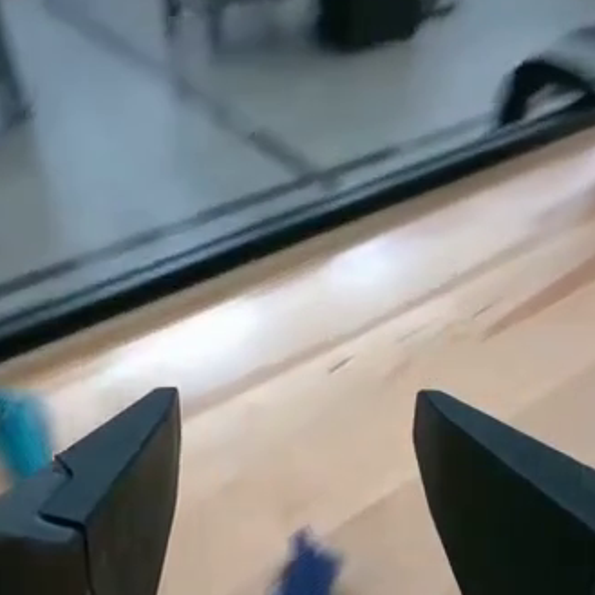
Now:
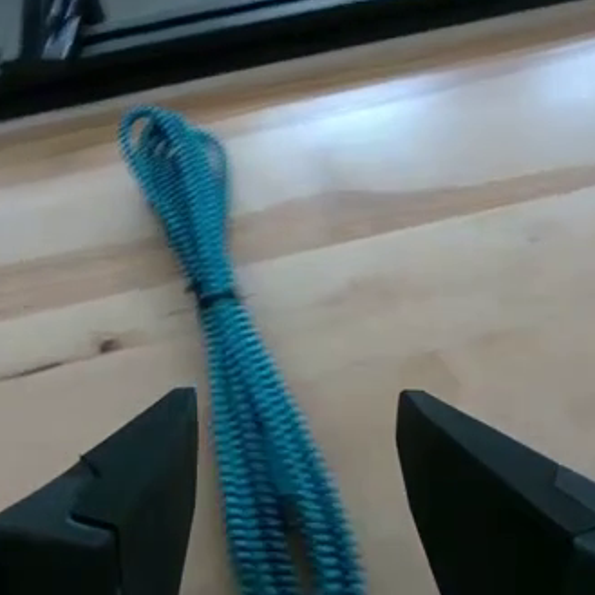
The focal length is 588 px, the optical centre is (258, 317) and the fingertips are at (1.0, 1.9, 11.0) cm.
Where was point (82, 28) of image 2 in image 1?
out of view
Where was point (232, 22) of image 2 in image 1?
[50, 314]
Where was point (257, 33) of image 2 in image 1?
[75, 314]
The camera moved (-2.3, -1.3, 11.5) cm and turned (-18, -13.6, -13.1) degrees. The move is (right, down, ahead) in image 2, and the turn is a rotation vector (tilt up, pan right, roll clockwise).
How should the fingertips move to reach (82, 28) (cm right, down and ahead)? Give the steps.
In image 1: out of view, so can't triangulate
Estimated depth ≈ 24.1 cm
Right of the camera ≈ -7.3 cm
Down from the camera ≈ -12.0 cm
From the fingertips = (right, down, depth) − fingertips = (-7.3, -12.0, 24.1) − (1.0, 1.9, 11.0) = (-8.3, -13.9, 13.1) cm
Would the fingertips close on that exact spot? no
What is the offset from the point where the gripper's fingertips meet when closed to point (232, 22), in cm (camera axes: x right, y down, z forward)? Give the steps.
In image 1: (50, 314)
Lens distortion: small
With the camera's turn undone = (50, 314) rotated by (18, 13.6, 13.1) degrees = (217, 96)
Shift in y = 96 − 22 = 74 px
Pixels from centre = 96 − 317 = -221 px
Depth = (focal length × move down − pixels from centre × move ahead) ÷ shift = (588 × (-1.3) − (-221) × 11.5) ÷ 74 = (-764.4 − (-2541.5)) ÷ 74 = 1777.1 ÷ 74 = 24.0 cm
Right of the camera = (x − centre x) × depth ÷ focal length = (232 − 258) × 24.0 ÷ 588 = -1.1 cm
Down from the camera = (y − centre y) × depth ÷ focal length = (22 − 317) × 24.0 ÷ 588 = -12.0 cm
From the fingertips = (right, down, depth) − fingertips = (-1.1, -12.0, 24.0) − (1.0, 1.9, 11.0) = (-2.1, -13.9, 13.0) cm
Would the fingertips close on that exact spot? no
